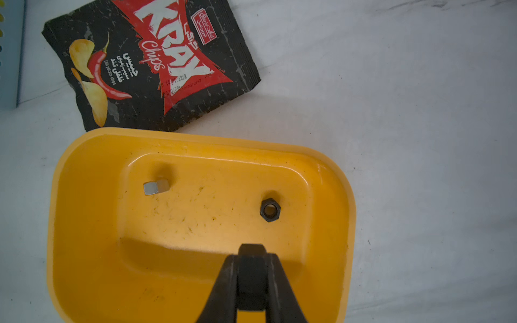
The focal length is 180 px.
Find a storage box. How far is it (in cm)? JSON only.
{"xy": [84, 224], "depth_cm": 17.1}
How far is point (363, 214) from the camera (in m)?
0.204
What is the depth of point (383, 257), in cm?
20.4
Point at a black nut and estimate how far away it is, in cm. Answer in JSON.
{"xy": [252, 276], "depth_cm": 7.5}
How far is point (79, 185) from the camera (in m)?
0.162
